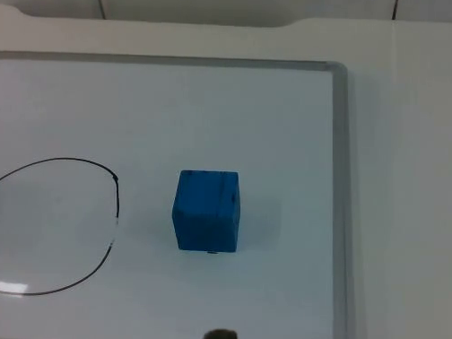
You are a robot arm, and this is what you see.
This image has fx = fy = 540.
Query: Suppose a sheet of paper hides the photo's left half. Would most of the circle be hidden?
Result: Yes.
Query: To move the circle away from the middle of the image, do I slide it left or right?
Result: Left.
